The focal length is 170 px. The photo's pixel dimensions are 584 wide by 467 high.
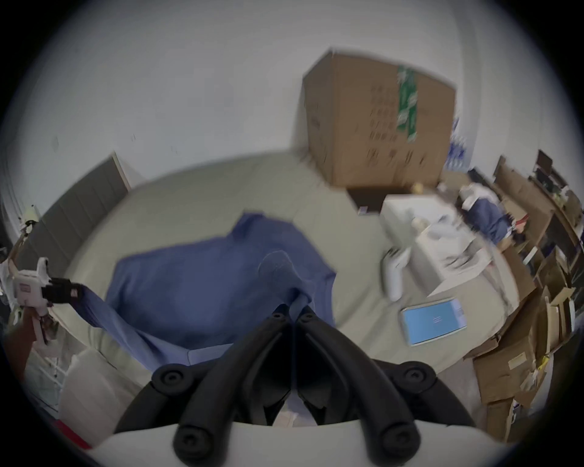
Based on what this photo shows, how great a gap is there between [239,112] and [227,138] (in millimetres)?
187

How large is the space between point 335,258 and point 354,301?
4.25 inches

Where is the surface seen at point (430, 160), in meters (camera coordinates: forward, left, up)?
(0.514, -0.566, 0.298)

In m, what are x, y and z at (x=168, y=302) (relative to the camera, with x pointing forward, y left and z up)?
(0.290, 0.263, -0.147)

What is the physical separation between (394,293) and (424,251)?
0.10 m

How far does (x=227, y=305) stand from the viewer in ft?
0.92

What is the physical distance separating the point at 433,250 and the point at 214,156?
124.8 cm

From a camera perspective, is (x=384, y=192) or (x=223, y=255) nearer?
(x=223, y=255)

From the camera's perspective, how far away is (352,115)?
0.43 meters

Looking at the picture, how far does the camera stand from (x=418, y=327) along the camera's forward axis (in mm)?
228

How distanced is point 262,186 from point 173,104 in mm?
931

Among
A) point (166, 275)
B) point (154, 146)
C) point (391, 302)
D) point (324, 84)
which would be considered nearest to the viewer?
point (391, 302)

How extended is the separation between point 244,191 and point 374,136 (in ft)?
1.66

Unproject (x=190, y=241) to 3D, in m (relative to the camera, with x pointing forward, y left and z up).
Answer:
(0.433, 0.285, -0.023)

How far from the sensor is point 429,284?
0.26m

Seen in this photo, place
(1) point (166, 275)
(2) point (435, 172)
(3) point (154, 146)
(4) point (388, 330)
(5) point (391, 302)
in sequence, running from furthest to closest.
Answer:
(3) point (154, 146) > (2) point (435, 172) > (1) point (166, 275) > (5) point (391, 302) > (4) point (388, 330)

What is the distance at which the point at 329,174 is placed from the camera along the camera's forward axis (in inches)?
23.46

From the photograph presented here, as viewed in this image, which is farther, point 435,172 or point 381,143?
point 435,172

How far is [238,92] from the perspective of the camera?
78.0 centimetres

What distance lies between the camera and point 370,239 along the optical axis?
40.7 centimetres

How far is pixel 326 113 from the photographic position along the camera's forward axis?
49.5cm

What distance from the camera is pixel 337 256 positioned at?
37.6cm

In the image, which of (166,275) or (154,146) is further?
(154,146)
